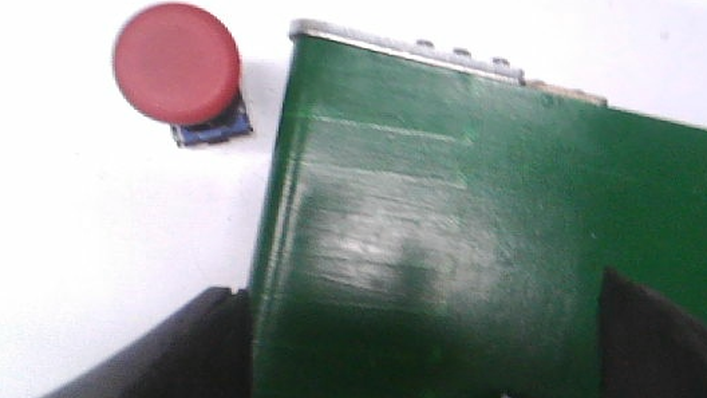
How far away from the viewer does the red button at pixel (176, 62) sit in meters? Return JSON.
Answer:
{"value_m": 0.211}
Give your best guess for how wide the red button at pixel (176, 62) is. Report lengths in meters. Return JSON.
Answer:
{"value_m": 0.038}
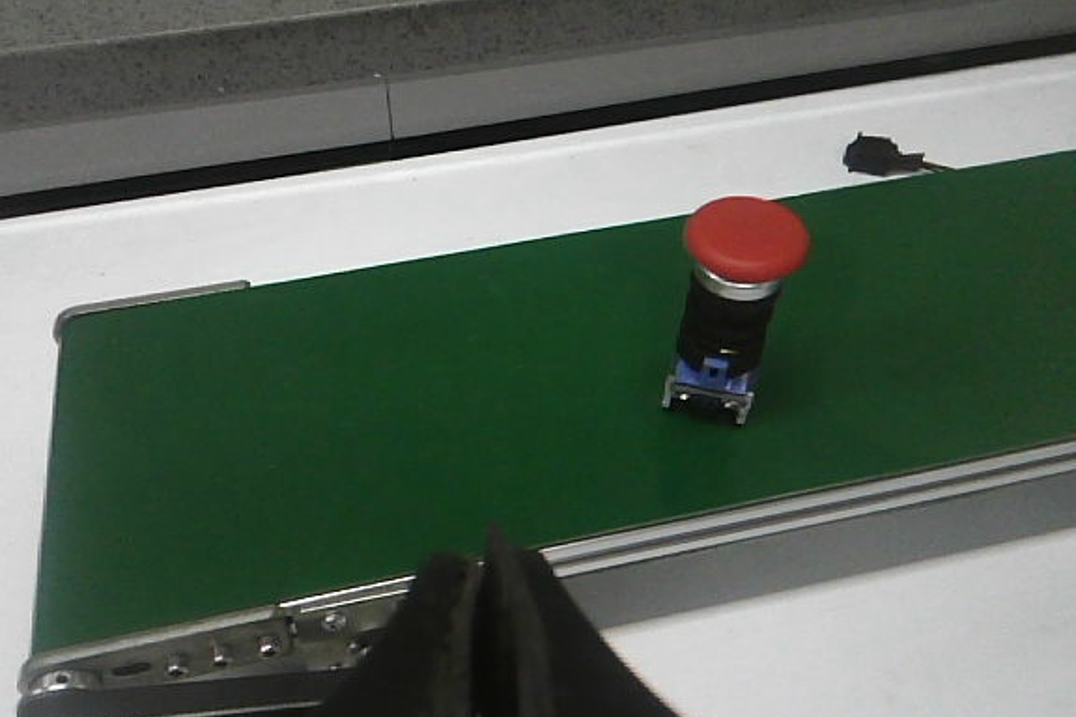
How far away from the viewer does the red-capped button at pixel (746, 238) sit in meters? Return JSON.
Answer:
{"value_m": 0.271}
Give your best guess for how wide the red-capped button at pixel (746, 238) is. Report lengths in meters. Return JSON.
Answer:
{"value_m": 0.035}
